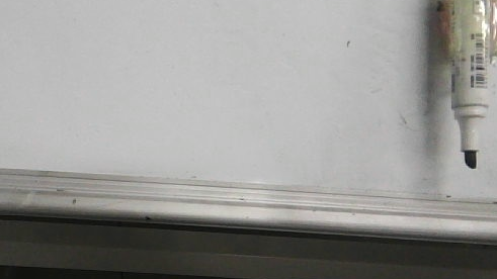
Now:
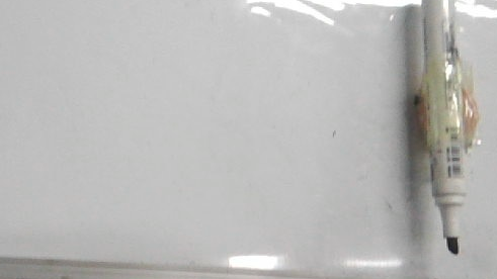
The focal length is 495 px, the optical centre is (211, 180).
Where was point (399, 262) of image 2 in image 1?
[411, 177]
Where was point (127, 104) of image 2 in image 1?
[124, 6]
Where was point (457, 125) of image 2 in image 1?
[483, 32]
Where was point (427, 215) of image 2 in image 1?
[444, 129]
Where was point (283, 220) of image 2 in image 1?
[291, 134]
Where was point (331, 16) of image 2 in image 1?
out of view
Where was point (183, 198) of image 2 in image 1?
[185, 109]
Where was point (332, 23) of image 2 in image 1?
out of view
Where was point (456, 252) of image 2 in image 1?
[473, 166]
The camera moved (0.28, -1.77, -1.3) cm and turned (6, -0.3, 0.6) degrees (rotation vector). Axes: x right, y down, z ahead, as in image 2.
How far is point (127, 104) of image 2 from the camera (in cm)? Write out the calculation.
Match in image 1: (124, 6)
Lens distortion: small
Corrected for the turn = (124, 6) rotated by (-6, 0.3, -0.6) degrees = (128, 63)
Shift in y = 63 - 104 = -41 px
Pixels from centre = 63 - 180 = -117 px
Depth = (focal length * move down - pixels from centre * move ahead) / shift = (495 * (-1.77) - (-117) * (-1.3)) / (-41) = (-876.15 - 152.1) / (-41) = -1028.25 / (-41) = 25.1 cm
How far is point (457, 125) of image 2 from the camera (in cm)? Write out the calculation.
Match in image 1: (483, 32)
Lens distortion: small
Corrected for the turn = (483, 32) rotated by (-6, 0.3, -0.6) degrees = (478, 84)
Shift in y = 84 - 125 = -41 px
Pixels from centre = 84 - 180 = -96 px
Depth = (focal length * move down - pixels from centre * move ahead) / shift = (495 * (-1.77) - (-96) * (-1.3)) / (-41) = (-876.15 - 124.8) / (-41) = -1000.95 / (-41) = 24.4 cm
